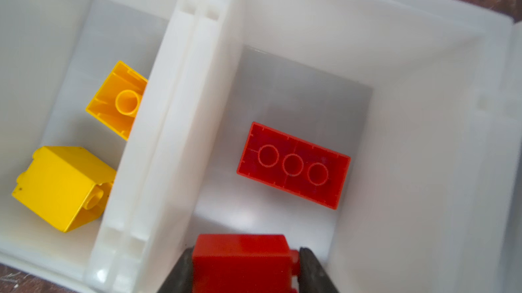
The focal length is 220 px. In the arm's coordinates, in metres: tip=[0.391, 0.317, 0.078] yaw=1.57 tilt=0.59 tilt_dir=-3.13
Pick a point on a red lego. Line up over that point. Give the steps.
Red lego: at (286, 162)
Going straight down, the gripper lands at: (246, 256)
Offset right in the image ~ 0.025 m
Offset up in the image ~ 0.036 m
Image right, in the arm's axes = (cos(yaw), sin(yaw)) = (cos(1.57), sin(1.57)) = (0.001, 1.000)
Image up, in the arm's axes = (-sin(yaw), cos(yaw)) = (-1.000, 0.001)
Move = offset right * image right + offset up * image up = 0.025 * (0.001, 1.000) + 0.036 * (-1.000, 0.001) = (-0.036, 0.025) m
Goal = tip + move = (0.391, 0.317) + (-0.036, 0.025) = (0.355, 0.342) m
Distance to move = sqrt((-0.036)**2 + 0.025**2) = 0.044 m
Lined up to begin with (within 0.02 m)? 0.044 >= 0.02, so no
